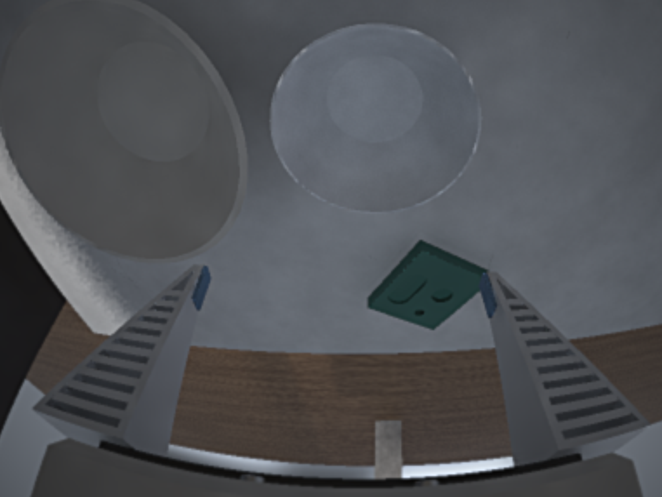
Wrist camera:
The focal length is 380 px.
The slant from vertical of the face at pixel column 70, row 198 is 32 degrees.
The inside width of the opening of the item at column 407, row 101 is 0.104 meters.
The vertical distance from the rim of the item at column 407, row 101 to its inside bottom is 0.040 meters.
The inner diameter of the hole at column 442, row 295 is 0.019 meters.
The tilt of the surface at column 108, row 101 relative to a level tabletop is 0 degrees.
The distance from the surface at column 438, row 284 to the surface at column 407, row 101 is 0.160 meters.
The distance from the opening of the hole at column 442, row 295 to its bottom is 0.005 meters.
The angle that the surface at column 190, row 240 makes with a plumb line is 33 degrees.
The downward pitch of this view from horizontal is 46 degrees.
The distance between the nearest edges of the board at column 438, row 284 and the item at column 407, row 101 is 0.076 meters.
